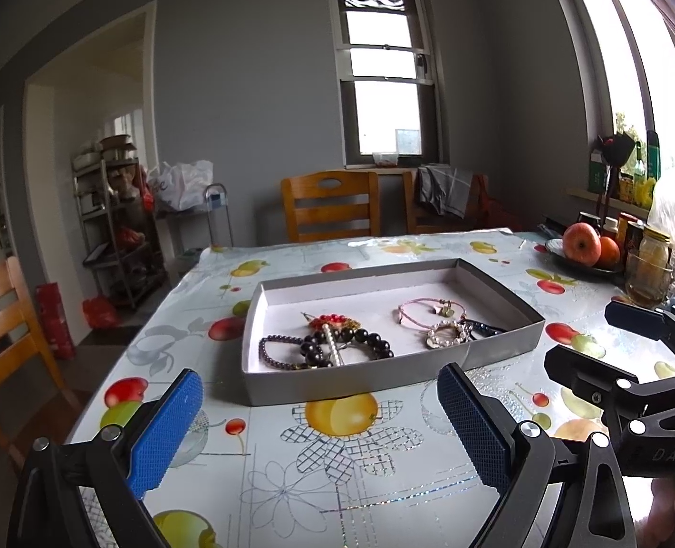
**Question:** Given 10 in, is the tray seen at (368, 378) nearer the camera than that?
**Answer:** yes

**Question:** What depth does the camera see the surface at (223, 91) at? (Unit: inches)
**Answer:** 43.8 in

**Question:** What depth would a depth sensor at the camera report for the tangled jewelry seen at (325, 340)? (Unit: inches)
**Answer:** 11.4 in

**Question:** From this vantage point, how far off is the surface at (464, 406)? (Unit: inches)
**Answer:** 3.4 in

